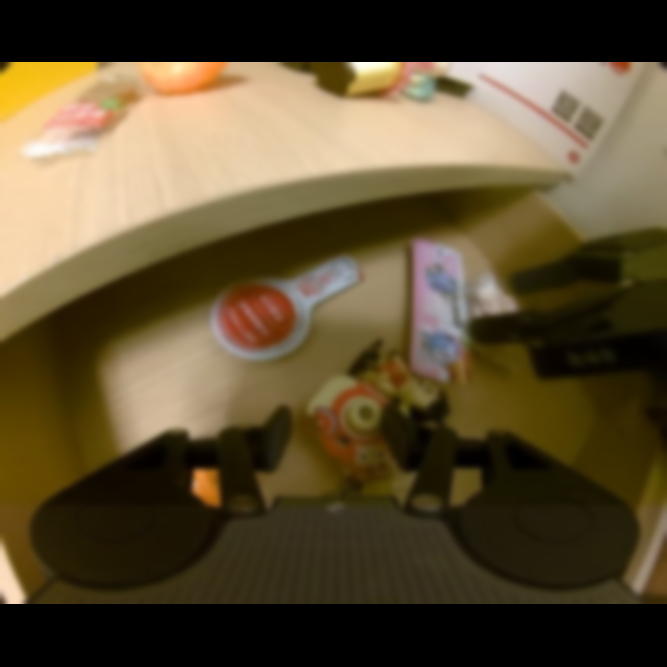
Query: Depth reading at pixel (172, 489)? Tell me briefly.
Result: Looks like 2.4 inches.
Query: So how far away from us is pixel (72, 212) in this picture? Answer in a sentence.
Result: The depth is 3.4 inches.
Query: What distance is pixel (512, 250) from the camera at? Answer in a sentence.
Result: I'd estimate 10.4 inches.
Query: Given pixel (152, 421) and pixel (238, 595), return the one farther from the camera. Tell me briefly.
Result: Looks like pixel (152, 421).
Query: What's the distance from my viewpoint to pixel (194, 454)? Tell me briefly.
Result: Roughly 3.4 inches.
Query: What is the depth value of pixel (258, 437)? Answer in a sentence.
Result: It's about 3.9 inches away.
